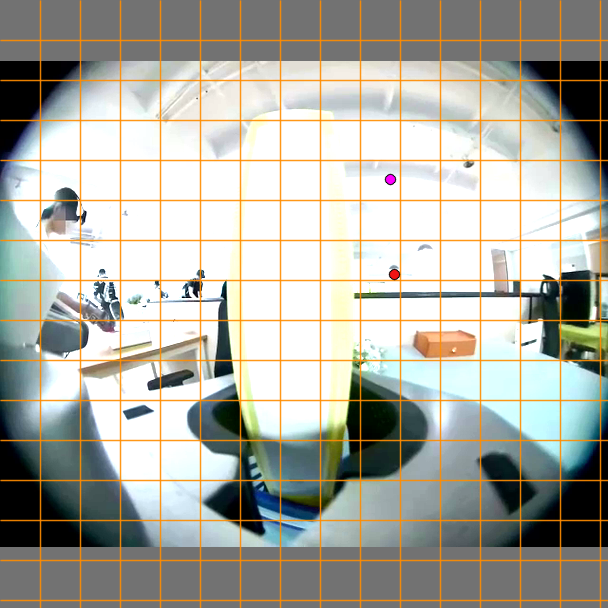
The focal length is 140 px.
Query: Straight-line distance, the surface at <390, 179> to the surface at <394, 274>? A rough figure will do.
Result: 3.6 meters
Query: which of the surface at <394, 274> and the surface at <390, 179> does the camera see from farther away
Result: The surface at <394, 274> is farther.
